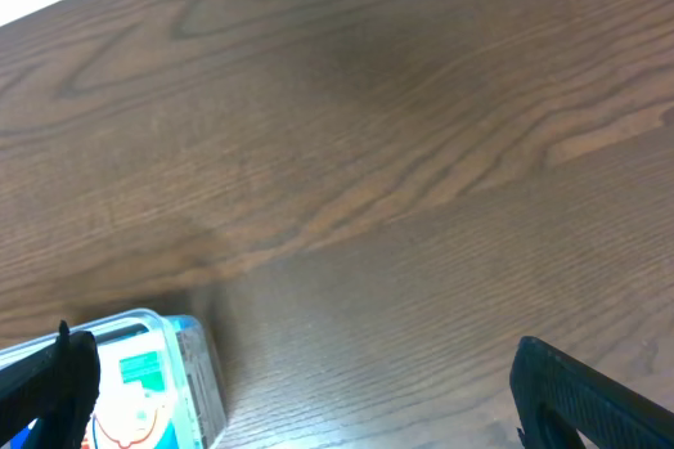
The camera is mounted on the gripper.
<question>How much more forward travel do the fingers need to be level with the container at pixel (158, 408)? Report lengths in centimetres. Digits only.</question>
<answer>16.2</answer>
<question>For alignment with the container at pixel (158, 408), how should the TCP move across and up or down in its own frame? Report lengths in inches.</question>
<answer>left by 4.6; down by 8.0</answer>
